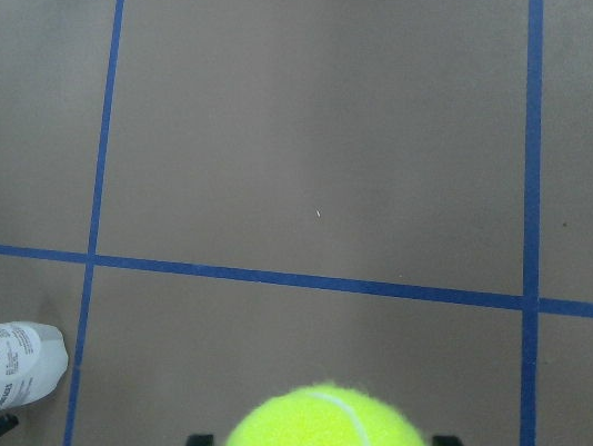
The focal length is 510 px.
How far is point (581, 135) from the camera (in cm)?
36.6
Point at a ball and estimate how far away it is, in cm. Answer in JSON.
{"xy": [319, 415], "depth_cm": 14.1}
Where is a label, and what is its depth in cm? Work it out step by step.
Location: (6, 350)
Endpoints: (0, 325), (4, 381)
Apparent span = √((4 − 0)² + (381 − 325)²) = 56 px
Physical span ≈ 4.8 cm
Depth = focal length × physical span ÷ apparent span = 510 × 4.8 ÷ 56 = 43.7 cm
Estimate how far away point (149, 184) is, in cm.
49.7
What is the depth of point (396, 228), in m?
0.404
